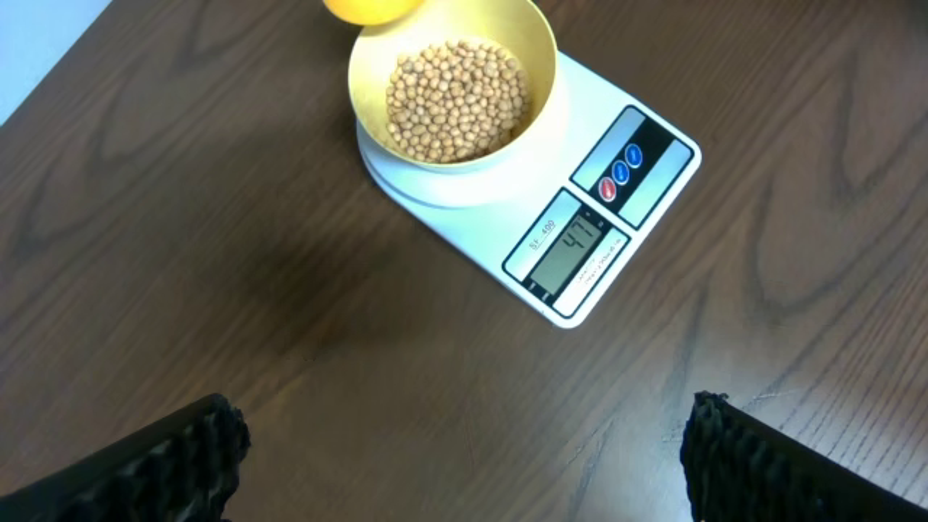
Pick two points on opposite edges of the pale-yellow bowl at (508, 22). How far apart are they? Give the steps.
Physical size: about 11.7 cm
Edge pixels: (350, 86), (553, 86)
Size in pixels = 553 - 350 = 203 px
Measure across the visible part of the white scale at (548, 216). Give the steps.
Physical size: about 14.9 cm
Edge pixels: (454, 244), (586, 70)
Size in pixels = sqrt((586 - 454)^2 + (244 - 70)^2) = 218 px
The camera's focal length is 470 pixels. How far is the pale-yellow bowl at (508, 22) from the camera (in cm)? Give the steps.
Distance from the camera = focal length * physical size / size in pixels = 470 * 11.7 / 203 = 27.1 cm
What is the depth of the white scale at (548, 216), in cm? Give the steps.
Distance from the camera = focal length * physical size / size in pixels = 470 * 14.9 / 218 = 32.1 cm
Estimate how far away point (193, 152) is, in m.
0.37
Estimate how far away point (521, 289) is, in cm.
29.6
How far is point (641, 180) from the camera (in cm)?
30.5
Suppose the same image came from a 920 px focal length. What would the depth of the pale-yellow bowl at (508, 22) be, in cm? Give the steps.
Distance from the camera = focal length * physical size / size in pixels = 920 * 11.7 / 203 = 53.0 cm
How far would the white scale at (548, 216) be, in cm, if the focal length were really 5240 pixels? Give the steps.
Distance from the camera = focal length * physical size / size in pixels = 5240 * 14.9 / 218 = 358.1 cm
